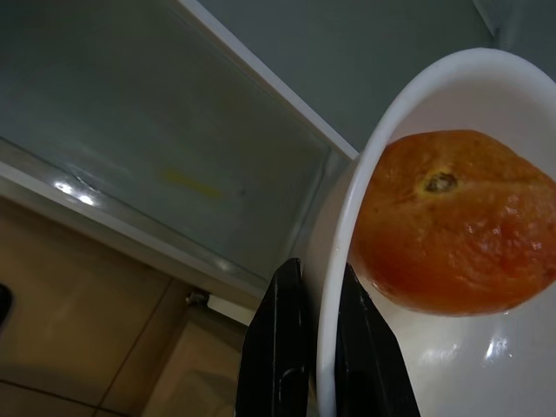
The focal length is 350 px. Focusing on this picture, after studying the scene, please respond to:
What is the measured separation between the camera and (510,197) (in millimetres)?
96

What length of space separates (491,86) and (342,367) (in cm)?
9.4

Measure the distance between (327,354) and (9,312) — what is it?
68.2cm

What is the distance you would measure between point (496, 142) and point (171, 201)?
0.337m

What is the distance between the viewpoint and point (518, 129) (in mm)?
125

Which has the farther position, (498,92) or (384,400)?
(498,92)

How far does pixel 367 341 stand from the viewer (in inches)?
2.73

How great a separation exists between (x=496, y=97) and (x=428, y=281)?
0.065 metres

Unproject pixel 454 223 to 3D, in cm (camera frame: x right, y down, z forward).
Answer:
(4.8, 0.6, 9.6)

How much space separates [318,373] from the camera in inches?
2.69

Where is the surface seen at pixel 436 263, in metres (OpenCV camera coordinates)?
(0.043, 0.017, 0.095)

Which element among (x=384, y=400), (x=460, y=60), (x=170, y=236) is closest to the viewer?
(x=384, y=400)

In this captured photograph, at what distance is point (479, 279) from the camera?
9.6 cm

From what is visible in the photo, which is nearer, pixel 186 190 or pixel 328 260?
pixel 328 260

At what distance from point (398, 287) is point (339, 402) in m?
0.046

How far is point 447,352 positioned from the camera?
0.155m

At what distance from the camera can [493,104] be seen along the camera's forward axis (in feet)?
0.379

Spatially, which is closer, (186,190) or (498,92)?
(498,92)

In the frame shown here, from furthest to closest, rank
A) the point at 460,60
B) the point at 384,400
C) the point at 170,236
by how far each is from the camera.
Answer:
1. the point at 170,236
2. the point at 460,60
3. the point at 384,400

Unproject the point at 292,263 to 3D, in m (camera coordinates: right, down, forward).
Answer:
(0.004, 0.016, 0.092)

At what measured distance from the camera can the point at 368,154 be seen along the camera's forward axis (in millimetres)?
74

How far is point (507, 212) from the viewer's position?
95 mm

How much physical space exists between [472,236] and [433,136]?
32 millimetres
